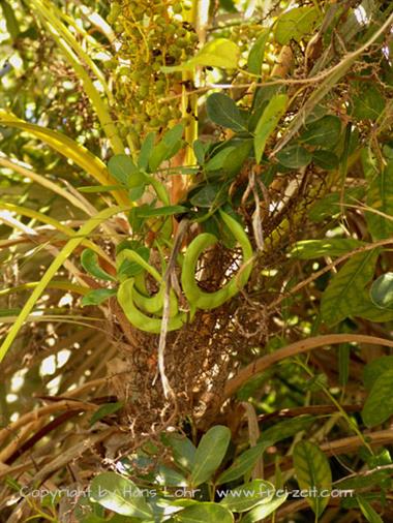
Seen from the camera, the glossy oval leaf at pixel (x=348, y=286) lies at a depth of 1.315 m.
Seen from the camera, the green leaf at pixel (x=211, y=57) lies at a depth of 1.078 m.
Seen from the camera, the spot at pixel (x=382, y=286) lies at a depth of 1.214 m.
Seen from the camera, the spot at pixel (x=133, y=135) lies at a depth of 1.295 m.
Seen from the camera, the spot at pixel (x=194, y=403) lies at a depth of 1.304 m.
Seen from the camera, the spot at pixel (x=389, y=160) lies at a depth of 1.257 m.
